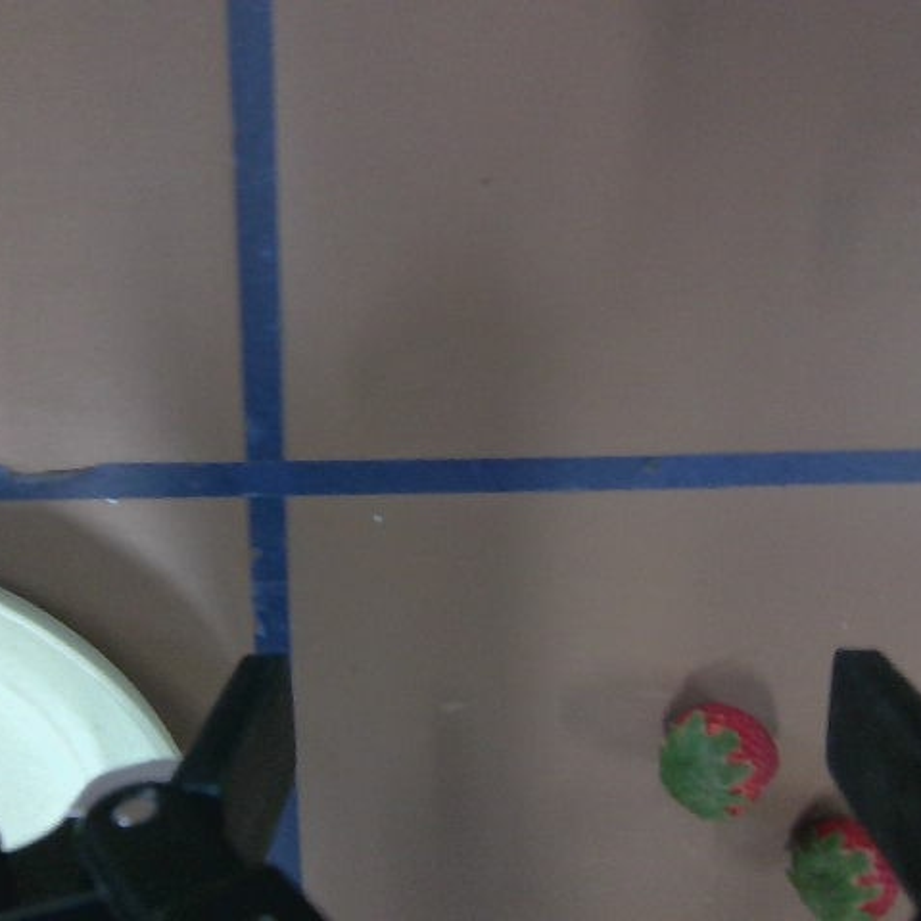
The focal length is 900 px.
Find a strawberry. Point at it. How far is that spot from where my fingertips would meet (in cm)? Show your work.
Where the fingertips would meet: at (557, 676), depth ≈ 15.9 cm
Strawberry: at (718, 753), depth ≈ 24.4 cm
Ahead = object depth - fingertip depth = 24.4 - 15.9 = 8.5 cm
Right of the fingertips ≈ 5.0 cm
Down from the fingertips ≈ 4.2 cm
Total distance = √(ahead² + right² + down²) = √(8.5² + 5.0² + 4.2²) = 10.7 cm
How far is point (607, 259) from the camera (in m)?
0.218
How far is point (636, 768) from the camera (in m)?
0.274
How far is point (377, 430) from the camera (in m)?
0.228
